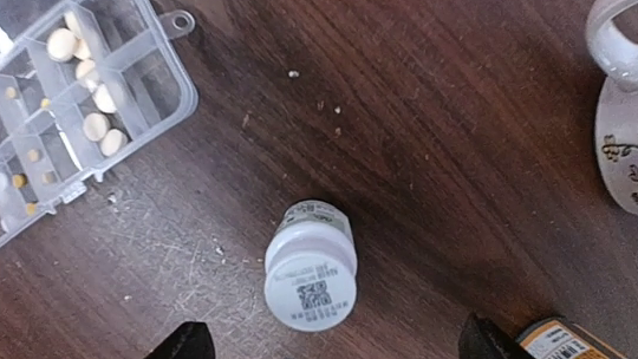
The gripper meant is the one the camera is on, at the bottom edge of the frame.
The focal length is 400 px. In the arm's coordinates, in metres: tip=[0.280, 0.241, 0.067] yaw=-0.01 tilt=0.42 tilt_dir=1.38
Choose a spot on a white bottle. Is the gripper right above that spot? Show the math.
White bottle: pixel (310, 258)
Where the gripper would land: (333, 325)
Offset right in the picture ≈ -0.006 m
Offset up in the picture ≈ 0.021 m
Picture right, in the arm's axes = (cos(yaw), sin(yaw)) = (cos(-0.01), sin(-0.01)) = (1.000, -0.010)
Picture up, in the arm's axes = (-sin(yaw), cos(yaw)) = (0.010, 1.000)
Move = offset right · picture right + offset up · picture up = -0.006 · (1.000, -0.010) + 0.021 · (0.010, 1.000) = (-0.006, 0.021) m
New position = tip + move = (0.280, 0.241) + (-0.006, 0.021) = (0.274, 0.262) m
Distance to move = √((-0.006)² + 0.021²) = 0.022 m
Lined up (within 0.02 m)? 0.022 ≥ 0.02, so no
